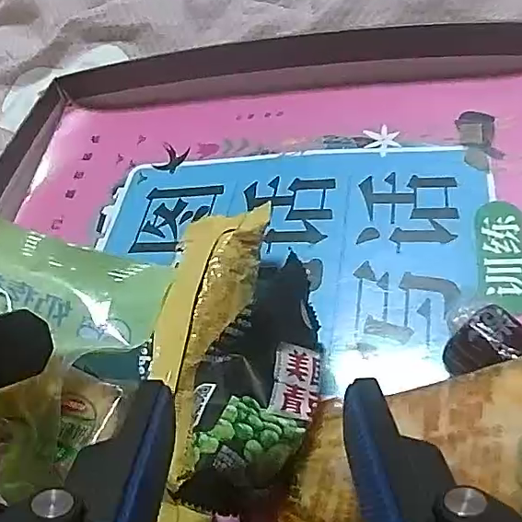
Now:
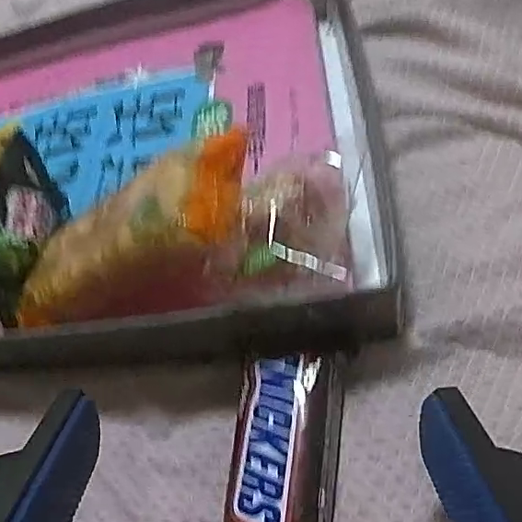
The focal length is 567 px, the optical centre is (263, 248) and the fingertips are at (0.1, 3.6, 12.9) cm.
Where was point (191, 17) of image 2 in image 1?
[441, 71]
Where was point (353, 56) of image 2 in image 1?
out of view
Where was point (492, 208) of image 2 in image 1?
out of view
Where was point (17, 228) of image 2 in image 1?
[288, 408]
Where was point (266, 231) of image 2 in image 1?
out of view
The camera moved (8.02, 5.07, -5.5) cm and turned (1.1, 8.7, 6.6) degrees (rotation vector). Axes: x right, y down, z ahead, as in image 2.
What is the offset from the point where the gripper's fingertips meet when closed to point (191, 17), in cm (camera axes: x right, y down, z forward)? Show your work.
In image 1: (441, 71)
Lens distortion: too large to triangulate
Depth by eye ≈ 31.5 cm
Right of the camera ≈ -4.3 cm
Down from the camera ≈ -13.7 cm
Offset = (right, down, depth) − fingertips = (-4.3, -13.7, 31.5) − (0.1, 3.6, 12.9) = (-4.4, -17.3, 18.6) cm
Would the fingertips close on that exact spot? no
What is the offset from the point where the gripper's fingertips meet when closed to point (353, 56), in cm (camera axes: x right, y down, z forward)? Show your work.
In image 1: out of view, so can't triangulate
Depth by eye ≈ 23.8 cm
Right of the camera ≈ 4.0 cm
Down from the camera ≈ -8.5 cm
Offset = (right, down, depth) − fingertips = (4.0, -8.5, 23.8) − (0.1, 3.6, 12.9) = (3.9, -12.1, 10.9) cm
Would the fingertips close on that exact spot? no
